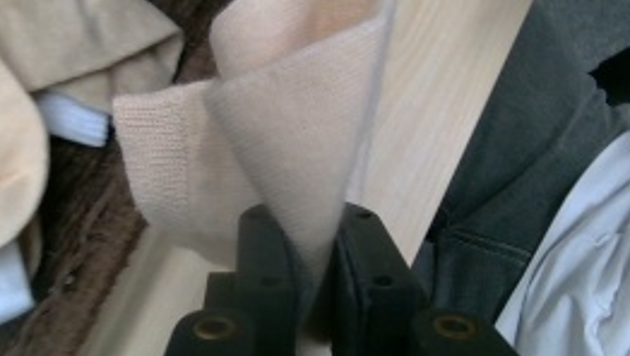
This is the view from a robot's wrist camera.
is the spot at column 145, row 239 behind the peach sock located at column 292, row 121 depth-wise yes
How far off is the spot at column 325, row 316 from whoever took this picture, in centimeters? Looks like 10.6 centimeters.
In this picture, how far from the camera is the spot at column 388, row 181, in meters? Somewhere near 0.316 meters.
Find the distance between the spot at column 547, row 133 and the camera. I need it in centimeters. Looks like 43.7 centimeters.
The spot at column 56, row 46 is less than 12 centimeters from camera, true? no
